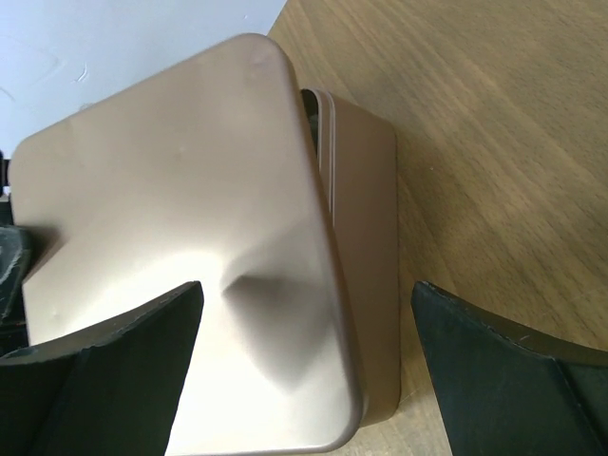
What's nearer the camera in this picture, the spot at <310, 265> or the wooden table at <494, 142>?
Answer: the spot at <310, 265>
distance from camera to the spot at <215, 260>?
Answer: around 15.2cm
what is distance of the spot at <54, 238> to the camera
Answer: around 19.1cm
Give the 3D distance separating the spot at <215, 260> and the wooden table at <494, 142>.
Answer: around 13.7cm
Find the distance between the spot at <54, 238> and the spot at <414, 78>.
Answer: around 21.6cm
Which is further off, the spot at <217, 329> or the spot at <483, 69>?
Answer: the spot at <483, 69>
In the actual world, the spot at <198, 274> is how far from the spot at <310, 265>?
Answer: around 4.9cm
